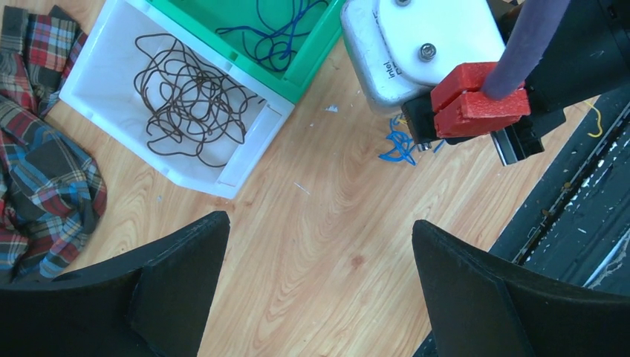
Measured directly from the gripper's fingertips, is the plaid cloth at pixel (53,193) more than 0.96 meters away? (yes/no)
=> no
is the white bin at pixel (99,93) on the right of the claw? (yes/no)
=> no
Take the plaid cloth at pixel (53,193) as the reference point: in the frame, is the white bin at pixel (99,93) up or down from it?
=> up
